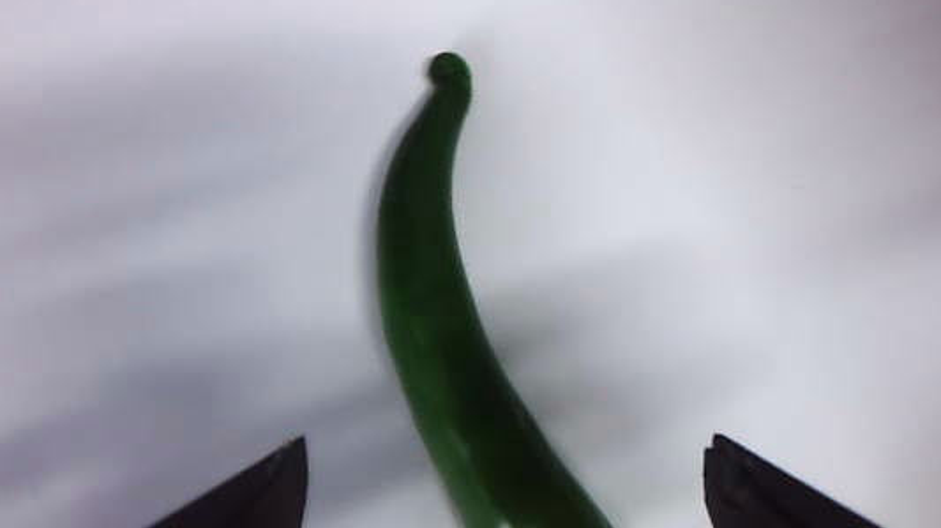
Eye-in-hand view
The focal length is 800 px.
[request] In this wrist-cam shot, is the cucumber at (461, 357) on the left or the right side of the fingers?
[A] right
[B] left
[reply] [B]
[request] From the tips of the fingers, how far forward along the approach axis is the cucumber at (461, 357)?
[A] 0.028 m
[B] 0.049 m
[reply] [B]
